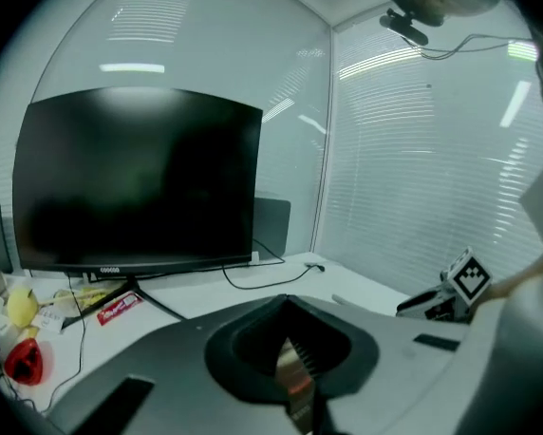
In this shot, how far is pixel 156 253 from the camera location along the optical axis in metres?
0.237

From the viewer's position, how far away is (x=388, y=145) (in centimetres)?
43.5

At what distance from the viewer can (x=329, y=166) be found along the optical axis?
67.8 centimetres

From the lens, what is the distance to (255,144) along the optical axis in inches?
12.15

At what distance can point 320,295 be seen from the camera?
0.372 m

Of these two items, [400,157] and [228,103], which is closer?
[228,103]

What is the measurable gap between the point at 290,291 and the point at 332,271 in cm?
24.4

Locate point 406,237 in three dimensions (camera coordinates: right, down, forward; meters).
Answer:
(0.485, 0.068, 0.388)

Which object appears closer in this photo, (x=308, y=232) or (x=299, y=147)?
(x=299, y=147)

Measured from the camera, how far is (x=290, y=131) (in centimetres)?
55.5

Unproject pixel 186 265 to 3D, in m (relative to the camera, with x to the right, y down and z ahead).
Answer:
(-0.180, 0.098, 0.270)

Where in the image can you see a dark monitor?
(137,179)

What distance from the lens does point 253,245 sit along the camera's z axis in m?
0.515

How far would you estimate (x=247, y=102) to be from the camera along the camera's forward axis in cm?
43.8

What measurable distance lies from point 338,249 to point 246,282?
18.07 inches

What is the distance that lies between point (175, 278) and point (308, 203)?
0.618 meters

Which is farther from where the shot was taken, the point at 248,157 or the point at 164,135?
the point at 248,157

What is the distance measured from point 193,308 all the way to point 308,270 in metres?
0.411
